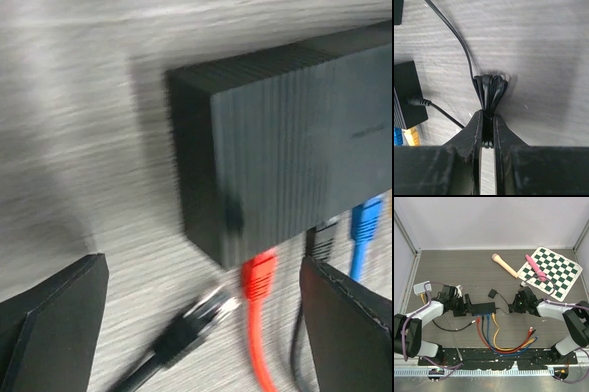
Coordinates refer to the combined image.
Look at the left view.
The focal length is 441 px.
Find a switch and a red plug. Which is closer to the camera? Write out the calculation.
Switch: at (328, 137), depth ≈ 15.4 cm
Red plug: at (259, 270), depth ≈ 19.6 cm
Depths: 15.4 < 19.6
Answer: switch
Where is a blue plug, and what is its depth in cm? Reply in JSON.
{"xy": [365, 219], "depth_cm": 21.4}
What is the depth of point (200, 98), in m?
0.13
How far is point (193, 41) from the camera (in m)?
0.14
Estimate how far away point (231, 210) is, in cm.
14.3
